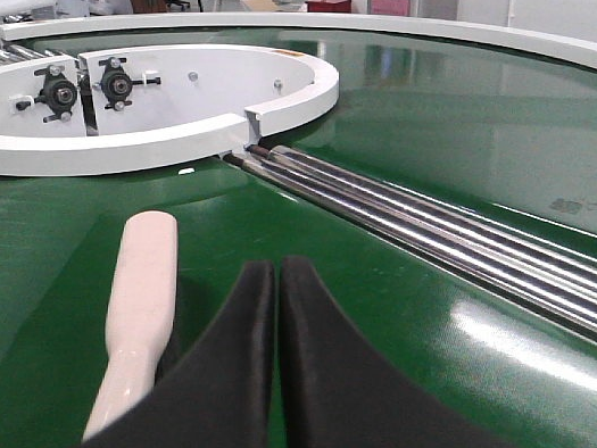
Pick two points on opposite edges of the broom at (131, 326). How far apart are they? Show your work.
True size: about 3.8 cm
Endpoints: (105, 321), (170, 334)
Apparent size = sqrt((170 - 105)^2 + (334 - 321)^2) = 66 px
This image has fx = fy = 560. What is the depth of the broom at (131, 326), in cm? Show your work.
Depth = focal length * true size / apparent size = 560 * 3.8 / 66 = 32.2 cm
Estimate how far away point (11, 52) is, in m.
1.346
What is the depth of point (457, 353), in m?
0.355
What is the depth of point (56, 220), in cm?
53.6
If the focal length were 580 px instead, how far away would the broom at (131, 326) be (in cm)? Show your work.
Depth = focal length * true size / apparent size = 580 * 3.8 / 66 = 33.4 cm
